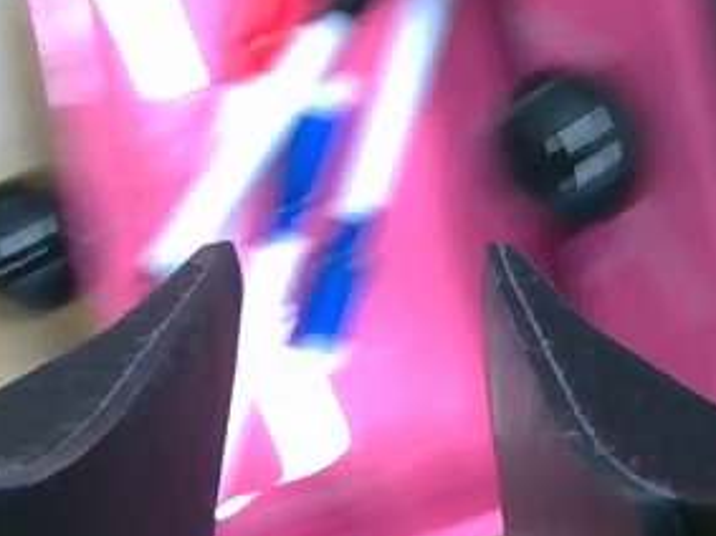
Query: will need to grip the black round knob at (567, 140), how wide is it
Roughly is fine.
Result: The black round knob at (567, 140) is approximately 0.03 metres in width.
